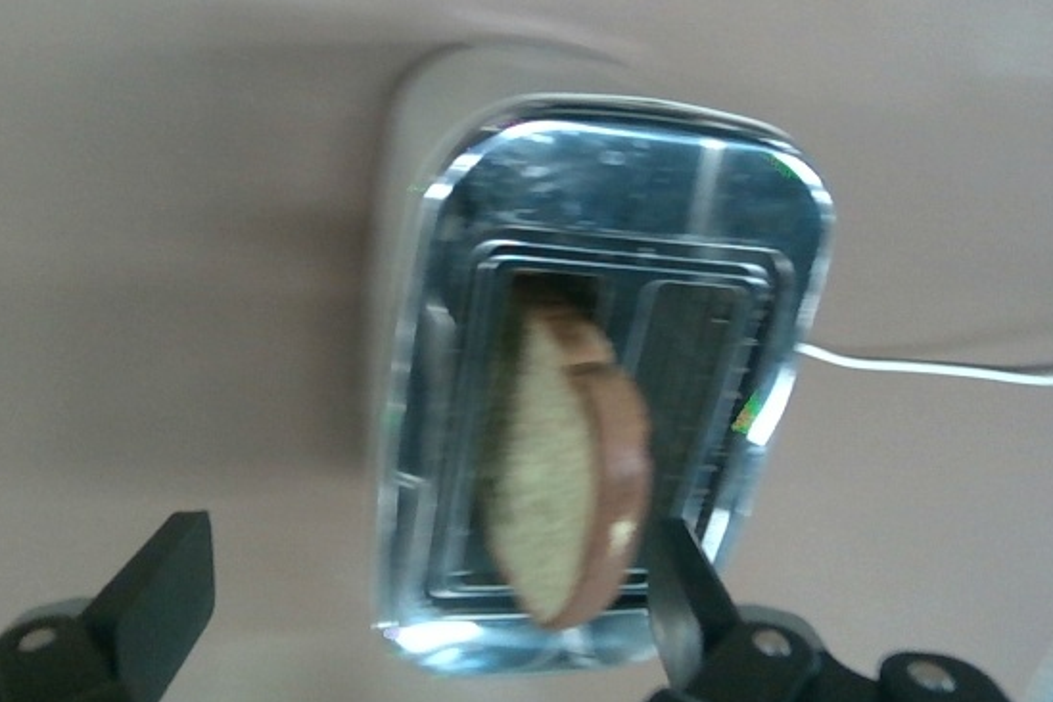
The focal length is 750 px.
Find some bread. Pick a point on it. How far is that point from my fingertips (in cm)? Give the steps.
Where the fingertips would meet: at (439, 534), depth ≈ 16.4 cm
Bread: at (566, 467), depth ≈ 23.8 cm
Ahead = object depth - fingertip depth = 23.8 - 16.4 = 7.4 cm
Right of the fingertips ≈ 3.6 cm
Down from the fingertips ≈ 0.6 cm
Distance = √(ahead² + right² + down²) = √(7.4² + 3.6² + 0.6²) = 8.3 cm
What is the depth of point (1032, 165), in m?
0.485
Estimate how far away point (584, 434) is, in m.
0.230
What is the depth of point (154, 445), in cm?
45.3
